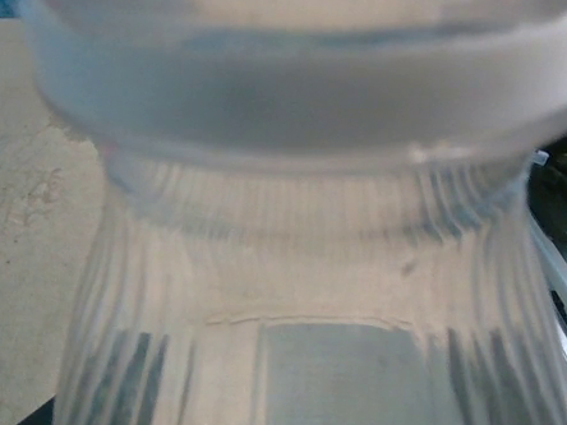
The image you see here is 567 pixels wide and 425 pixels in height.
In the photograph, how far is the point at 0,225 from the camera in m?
0.303

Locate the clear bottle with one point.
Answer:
(319, 295)

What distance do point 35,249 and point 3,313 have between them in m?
0.043

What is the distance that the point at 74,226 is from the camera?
30.4 cm

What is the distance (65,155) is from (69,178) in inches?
1.08

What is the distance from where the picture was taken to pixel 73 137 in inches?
14.57

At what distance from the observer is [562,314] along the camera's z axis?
270 millimetres

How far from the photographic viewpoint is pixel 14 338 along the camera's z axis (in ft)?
0.816

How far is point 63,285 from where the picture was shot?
10.75 inches

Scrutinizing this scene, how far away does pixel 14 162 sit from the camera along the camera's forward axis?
0.347m

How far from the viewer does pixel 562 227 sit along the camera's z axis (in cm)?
30.7

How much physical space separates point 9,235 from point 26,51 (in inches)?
9.83

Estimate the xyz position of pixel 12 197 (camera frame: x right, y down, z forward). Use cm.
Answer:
(-17.1, -1.0, 32.1)

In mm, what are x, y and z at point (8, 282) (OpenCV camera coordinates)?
(-146, 37, 273)
